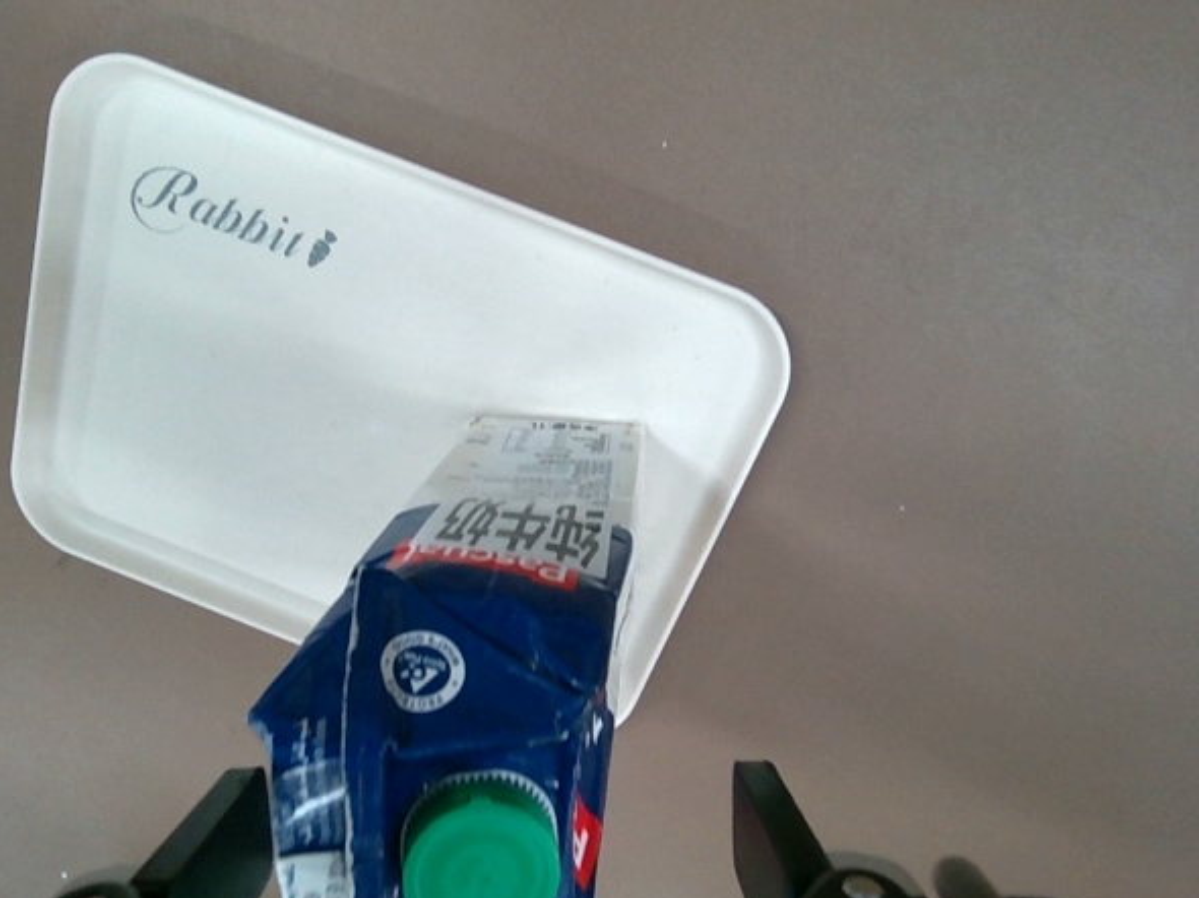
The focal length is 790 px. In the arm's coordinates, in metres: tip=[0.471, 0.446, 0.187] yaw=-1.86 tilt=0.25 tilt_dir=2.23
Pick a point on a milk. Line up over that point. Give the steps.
Milk: at (488, 673)
Where the gripper would land: (501, 777)
Error right in the picture ≈ -0.002 m
Error up in the picture ≈ 0.022 m
Picture right, in the arm's axes = (cos(yaw), sin(yaw)) = (cos(-1.86), sin(-1.86)) = (-0.285, -0.958)
Picture up, in the arm's axes = (-sin(yaw), cos(yaw)) = (0.958, -0.285)
Move = error right · picture right + error up · picture up = -0.002 · (-0.285, -0.958) + 0.022 · (0.958, -0.285) = (0.022, -0.004) m
Goal = tip + move = (0.471, 0.446) + (0.022, -0.004) = (0.493, 0.442) m
Length of the move = √(0.022² + (-0.004)²) = 0.022 m
Lined up before moving (within 0.02 m)? 0.022 ≥ 0.02, so no
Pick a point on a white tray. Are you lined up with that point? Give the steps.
White tray: at (246, 387)
Where the gripper would land: (501, 777)
Error right in the picture ≈ -0.148 m
Error up in the picture ≈ 0.045 m
Picture right, in the arm's axes = (cos(yaw), sin(yaw)) = (cos(-1.86), sin(-1.86)) = (-0.285, -0.958)
Picture up, in the arm's axes = (-sin(yaw), cos(yaw)) = (0.958, -0.285)
Move = error right · picture right + error up · picture up = -0.148 · (-0.285, -0.958) + 0.045 · (0.958, -0.285) = (0.085, 0.129) m
Goal = tip + move = (0.471, 0.446) + (0.085, 0.129) = (0.556, 0.575) m
Length of the move = √(0.085² + 0.129²) = 0.154 m
Lined up (within 0.02 m)? 0.154 ≥ 0.02, so no
